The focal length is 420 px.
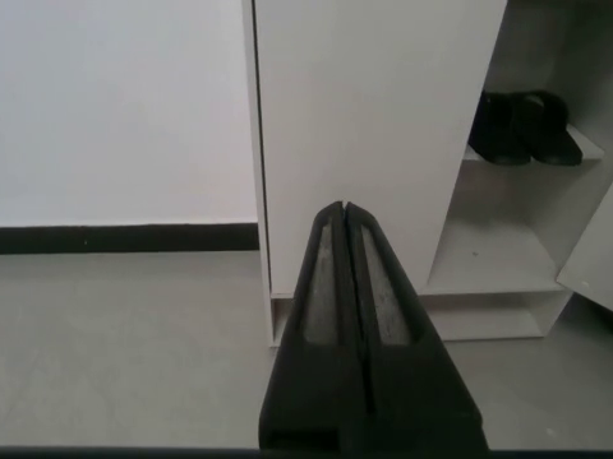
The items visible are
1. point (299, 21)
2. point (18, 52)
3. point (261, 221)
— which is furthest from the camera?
point (18, 52)

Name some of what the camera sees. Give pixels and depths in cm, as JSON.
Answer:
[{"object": "black slippers", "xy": [526, 128], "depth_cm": 62.7}]

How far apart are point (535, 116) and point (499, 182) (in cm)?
25.9

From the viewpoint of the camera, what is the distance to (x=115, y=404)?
2.280ft

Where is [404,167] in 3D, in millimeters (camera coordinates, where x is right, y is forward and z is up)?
(121, 519, 77)

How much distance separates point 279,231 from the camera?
0.56 m

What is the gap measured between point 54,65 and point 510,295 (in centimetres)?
91.7

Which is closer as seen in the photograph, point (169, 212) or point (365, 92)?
point (365, 92)

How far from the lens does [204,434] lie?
667 mm

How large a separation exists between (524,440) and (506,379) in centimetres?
10.2

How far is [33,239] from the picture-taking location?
2.891 feet

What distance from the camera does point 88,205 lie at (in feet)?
2.78

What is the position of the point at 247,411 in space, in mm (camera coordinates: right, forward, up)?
(-99, 688, -302)

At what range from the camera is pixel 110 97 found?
714 mm

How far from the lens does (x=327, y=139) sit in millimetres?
481

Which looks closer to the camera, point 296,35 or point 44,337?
point 296,35

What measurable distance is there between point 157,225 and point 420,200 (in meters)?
0.57

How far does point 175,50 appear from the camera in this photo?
673 mm
